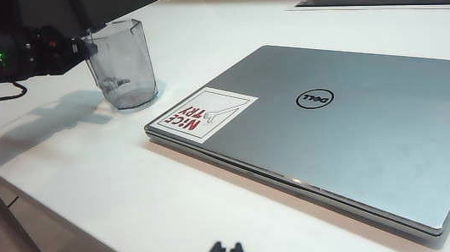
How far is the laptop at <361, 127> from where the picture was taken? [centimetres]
The depth is 34.5 cm.

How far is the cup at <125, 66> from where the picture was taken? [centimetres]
The depth is 49.2 cm.

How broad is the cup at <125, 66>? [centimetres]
Best guess: 7.7 cm.

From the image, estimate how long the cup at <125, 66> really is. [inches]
4.5 in.

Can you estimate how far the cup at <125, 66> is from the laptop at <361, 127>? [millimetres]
Roughly 310 mm.

